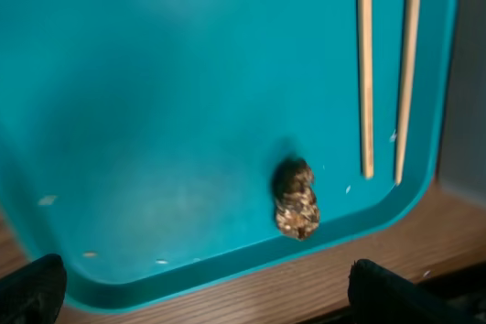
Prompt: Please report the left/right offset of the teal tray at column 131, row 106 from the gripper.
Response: Just about 4.7 centimeters left.

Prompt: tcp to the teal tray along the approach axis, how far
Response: 10.9 centimeters or so.

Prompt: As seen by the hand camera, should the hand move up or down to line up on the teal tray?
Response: Up, in the image.

